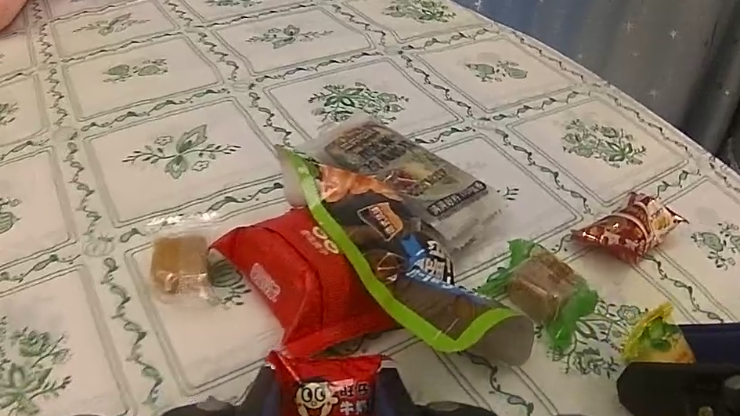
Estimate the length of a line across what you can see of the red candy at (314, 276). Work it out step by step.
Actual span: about 3.1 cm
Endpoints: (270, 308), (344, 256)
Apparent span = sqrt((344 - 270)^2 + (308 - 256)^2) = 90 px
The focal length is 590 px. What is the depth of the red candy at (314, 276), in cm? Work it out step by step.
Distance = focal length * actual span / apparent span = 590 * 3.1 / 90 = 20.3 cm
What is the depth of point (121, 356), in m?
0.190
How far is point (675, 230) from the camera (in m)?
0.247
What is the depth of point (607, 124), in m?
0.312
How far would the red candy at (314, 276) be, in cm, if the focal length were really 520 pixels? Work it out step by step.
Distance = focal length * actual span / apparent span = 520 * 3.1 / 90 = 17.9 cm
